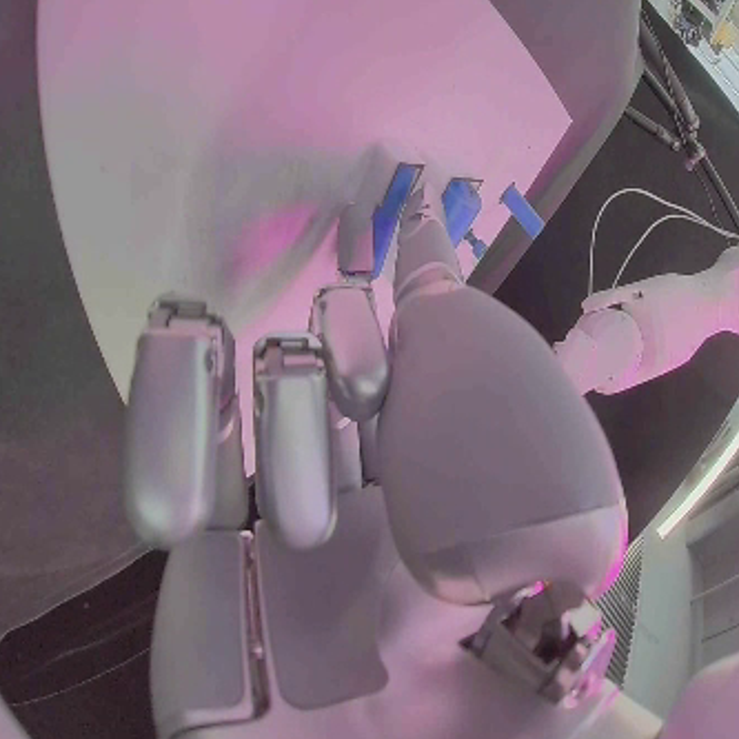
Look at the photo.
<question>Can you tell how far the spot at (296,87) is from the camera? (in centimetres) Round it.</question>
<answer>Somewhere near 7 centimetres.</answer>
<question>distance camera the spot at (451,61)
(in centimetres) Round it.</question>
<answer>Close to 9 centimetres.</answer>
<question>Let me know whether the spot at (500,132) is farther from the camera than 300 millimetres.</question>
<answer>No</answer>
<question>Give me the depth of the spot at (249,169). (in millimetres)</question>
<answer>It's about 82 millimetres away.</answer>
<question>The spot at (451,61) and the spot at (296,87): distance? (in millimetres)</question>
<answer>~72 millimetres</answer>
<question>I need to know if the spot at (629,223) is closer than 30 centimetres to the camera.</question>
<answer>No</answer>
